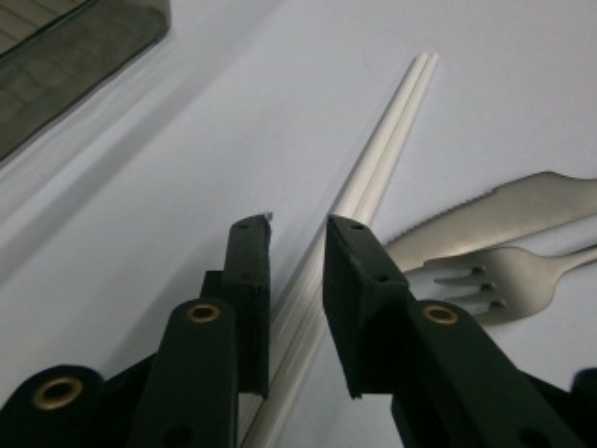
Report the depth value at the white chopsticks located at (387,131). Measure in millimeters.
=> 165 mm
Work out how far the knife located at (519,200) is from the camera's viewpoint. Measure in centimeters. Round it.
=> 16 cm
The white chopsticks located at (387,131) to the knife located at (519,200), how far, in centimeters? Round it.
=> 6 cm
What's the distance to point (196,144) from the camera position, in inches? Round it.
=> 6 in
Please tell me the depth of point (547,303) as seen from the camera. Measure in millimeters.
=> 142 mm
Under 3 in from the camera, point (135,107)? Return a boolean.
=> False
